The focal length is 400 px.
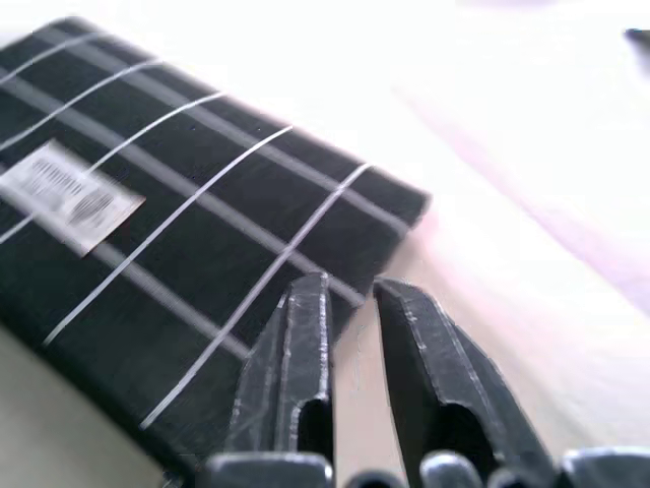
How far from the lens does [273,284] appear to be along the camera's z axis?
0.151 m

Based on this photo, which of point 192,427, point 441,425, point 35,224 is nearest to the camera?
point 441,425

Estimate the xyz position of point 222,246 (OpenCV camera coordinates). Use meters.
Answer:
(-0.038, 0.001, 0.159)

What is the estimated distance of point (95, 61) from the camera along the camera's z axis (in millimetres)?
214

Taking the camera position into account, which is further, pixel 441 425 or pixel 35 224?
pixel 35 224

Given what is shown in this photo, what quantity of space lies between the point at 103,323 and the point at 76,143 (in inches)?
3.22

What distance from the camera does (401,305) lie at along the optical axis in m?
0.077

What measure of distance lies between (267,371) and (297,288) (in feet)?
0.081

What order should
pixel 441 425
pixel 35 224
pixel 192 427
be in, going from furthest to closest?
pixel 35 224 > pixel 192 427 > pixel 441 425

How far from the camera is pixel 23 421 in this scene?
0.138 meters

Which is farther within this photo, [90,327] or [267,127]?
[267,127]

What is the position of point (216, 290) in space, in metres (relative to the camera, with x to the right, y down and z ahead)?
(-0.038, 0.017, 0.150)

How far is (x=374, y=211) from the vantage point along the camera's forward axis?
0.168 metres

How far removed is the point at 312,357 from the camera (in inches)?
2.49

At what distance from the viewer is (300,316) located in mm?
72

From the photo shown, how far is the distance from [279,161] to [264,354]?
131 mm

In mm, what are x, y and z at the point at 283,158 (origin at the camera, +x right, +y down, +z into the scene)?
(-17, -39, 185)

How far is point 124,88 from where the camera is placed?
203mm

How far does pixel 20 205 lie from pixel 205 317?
0.096 metres

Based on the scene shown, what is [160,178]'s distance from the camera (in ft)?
0.569

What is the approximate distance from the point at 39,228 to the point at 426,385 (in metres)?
0.169

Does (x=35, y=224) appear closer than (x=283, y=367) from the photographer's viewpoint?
No
